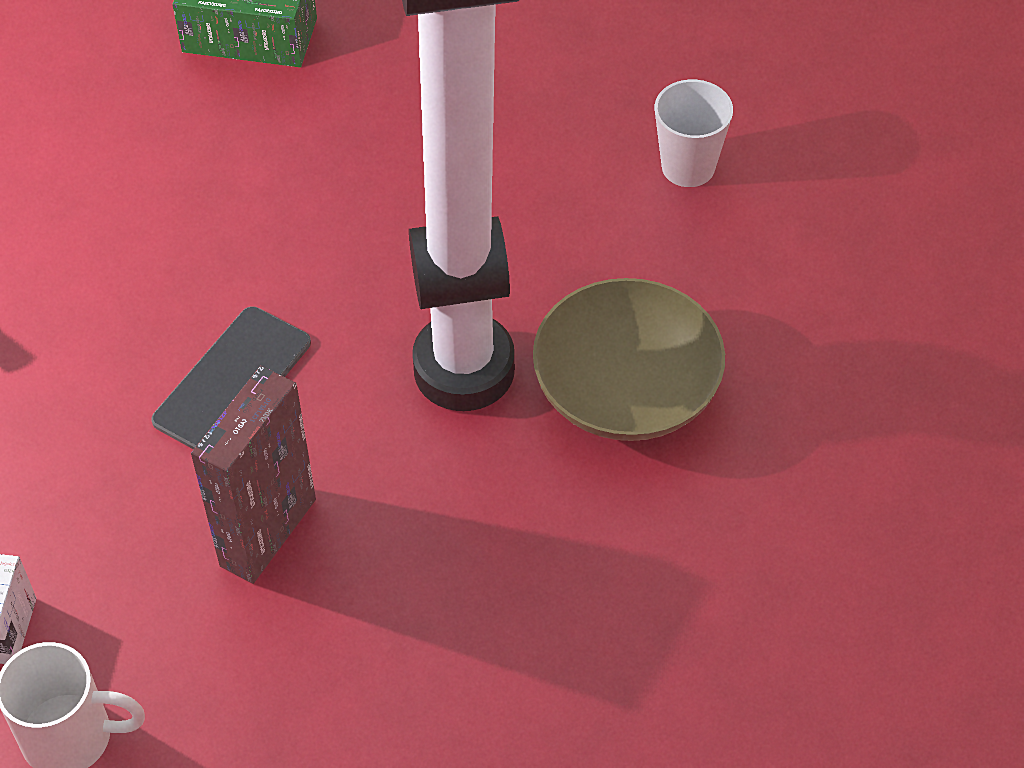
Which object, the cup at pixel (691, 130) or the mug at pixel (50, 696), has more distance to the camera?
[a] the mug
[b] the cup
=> b
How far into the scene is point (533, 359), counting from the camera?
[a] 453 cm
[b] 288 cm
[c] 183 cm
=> c
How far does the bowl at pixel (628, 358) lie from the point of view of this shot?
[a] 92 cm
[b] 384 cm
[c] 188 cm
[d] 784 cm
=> c
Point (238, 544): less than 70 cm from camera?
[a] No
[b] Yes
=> a
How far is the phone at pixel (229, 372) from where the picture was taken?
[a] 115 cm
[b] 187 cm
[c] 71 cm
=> b
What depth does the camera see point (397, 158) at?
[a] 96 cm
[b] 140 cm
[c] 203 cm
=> c
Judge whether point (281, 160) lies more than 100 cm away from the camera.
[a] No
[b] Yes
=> b
